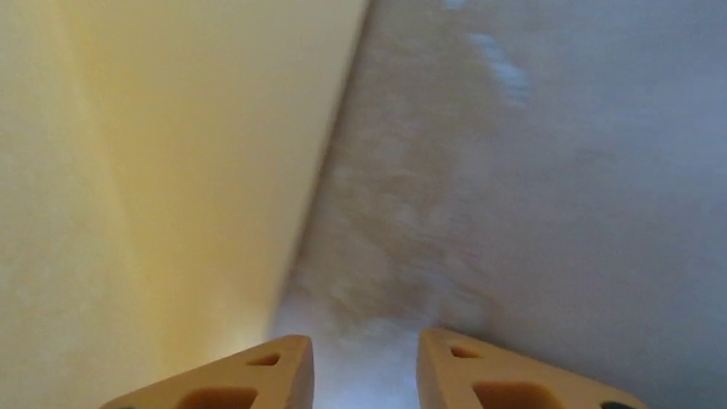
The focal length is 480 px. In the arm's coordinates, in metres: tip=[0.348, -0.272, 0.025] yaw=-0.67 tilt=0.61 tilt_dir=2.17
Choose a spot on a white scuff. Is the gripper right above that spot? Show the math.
White scuff: pixel (512, 79)
Going straight down, the gripper lands at: (381, 333)
Error right in the picture ≈ 0.023 m
Error up in the picture ≈ 0.054 m
Picture right, in the arm's axes = (cos(yaw), sin(yaw)) = (cos(-0.67), sin(-0.67)) = (0.784, -0.621)
Picture up, in the arm's axes = (-sin(yaw), cos(yaw)) = (0.621, 0.784)
Move = error right × picture right + error up × picture up = 0.023 × (0.784, -0.621) + 0.054 × (0.621, 0.784) = (0.052, 0.028) m
Goal = tip + move = (0.348, -0.272) + (0.052, 0.028) = (0.400, -0.244) m
Distance to move = √(0.052² + 0.028²) = 0.059 m
Lined up (within 0.02 m)? 0.059 ≥ 0.02, so no
